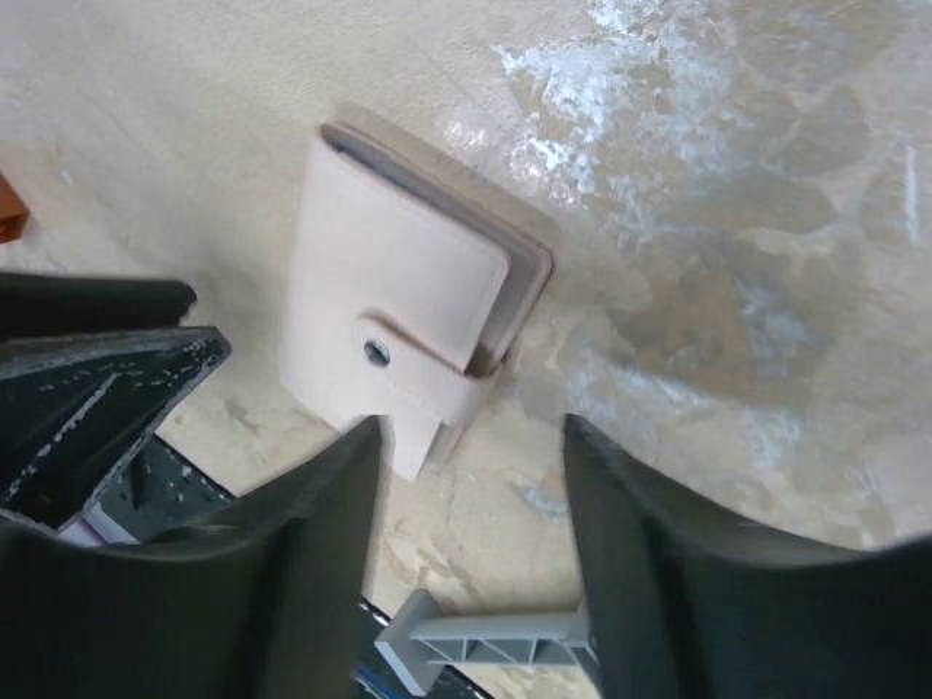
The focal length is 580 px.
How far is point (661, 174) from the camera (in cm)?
13.6
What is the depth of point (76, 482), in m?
0.185
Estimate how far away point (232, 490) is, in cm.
32.1
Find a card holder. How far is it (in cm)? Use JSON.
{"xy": [415, 287], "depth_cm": 16.5}
